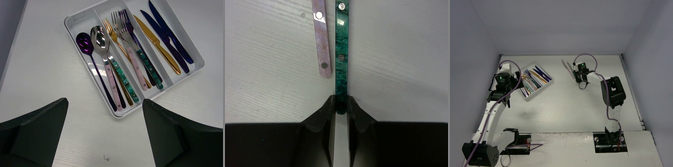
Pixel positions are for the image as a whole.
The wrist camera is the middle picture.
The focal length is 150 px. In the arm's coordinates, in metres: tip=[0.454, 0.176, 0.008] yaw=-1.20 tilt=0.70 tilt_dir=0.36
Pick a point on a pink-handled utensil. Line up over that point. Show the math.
Pink-handled utensil: pixel (320, 32)
Spot straight below the gripper: (341, 99)
Gap right in the picture ≈ -0.019 m
Gap up in the picture ≈ 0.067 m
Picture right, in the arm's axes = (cos(yaw), sin(yaw)) = (cos(-1.20), sin(-1.20)) = (0.362, -0.932)
Picture up, in the arm's axes = (-sin(yaw), cos(yaw)) = (0.932, 0.362)
Move = gap right * picture right + gap up * picture up = -0.019 * (0.362, -0.932) + 0.067 * (0.932, 0.362) = (0.056, 0.042) m
Target = tip + move = (0.454, 0.176) + (0.056, 0.042) = (0.510, 0.218) m
Length of the move = sqrt(0.056^2 + 0.042^2) = 0.070 m
Lined up before the move (within 0.02 m)? 0.070 >= 0.02, so no
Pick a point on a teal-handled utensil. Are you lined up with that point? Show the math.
Teal-handled utensil: pixel (342, 46)
Spot straight below the gripper: (341, 99)
Gap right in the picture ≈ 0.001 m
Gap up in the picture ≈ 0.053 m
Picture right, in the arm's axes = (cos(yaw), sin(yaw)) = (cos(-1.20), sin(-1.20)) = (0.362, -0.932)
Picture up, in the arm's axes = (-sin(yaw), cos(yaw)) = (0.932, 0.362)
Move = gap right * picture right + gap up * picture up = 0.001 * (0.362, -0.932) + 0.053 * (0.932, 0.362) = (0.050, 0.018) m
Target = tip + move = (0.454, 0.176) + (0.050, 0.018) = (0.504, 0.194) m
Length of the move = sqrt(0.050^2 + 0.018^2) = 0.053 m
Lined up (within 0.02 m)? 0.053 >= 0.02, so no
